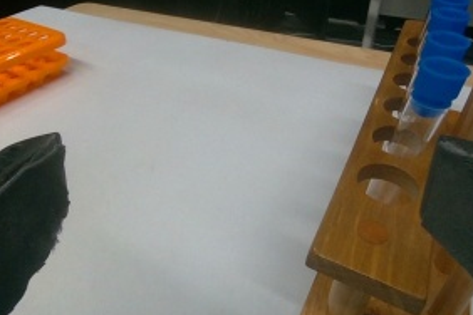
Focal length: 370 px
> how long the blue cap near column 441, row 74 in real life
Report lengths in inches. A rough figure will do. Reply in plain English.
The object referred to as the blue cap near column 441, row 74 is roughly 1 in long.
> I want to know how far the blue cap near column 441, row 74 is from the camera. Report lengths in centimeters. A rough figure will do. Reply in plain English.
Looking through the camera, the blue cap near column 441, row 74 is about 13 cm away.
